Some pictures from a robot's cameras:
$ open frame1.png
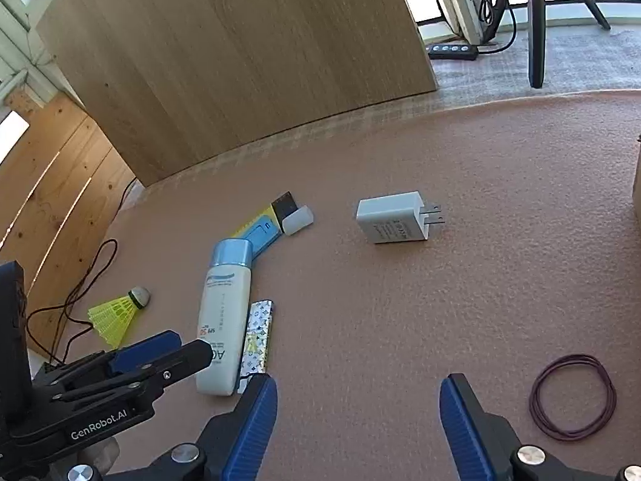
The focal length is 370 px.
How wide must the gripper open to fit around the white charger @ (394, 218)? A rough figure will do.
38 millimetres

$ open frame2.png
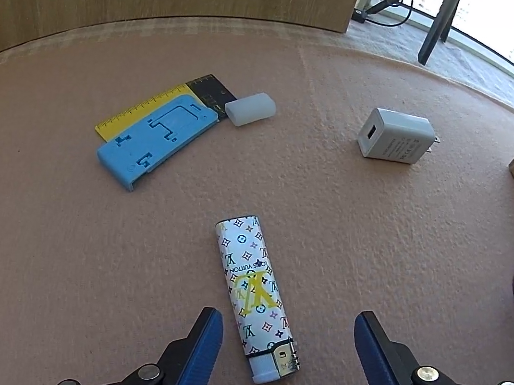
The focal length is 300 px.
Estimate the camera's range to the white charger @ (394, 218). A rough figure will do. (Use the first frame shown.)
267 millimetres

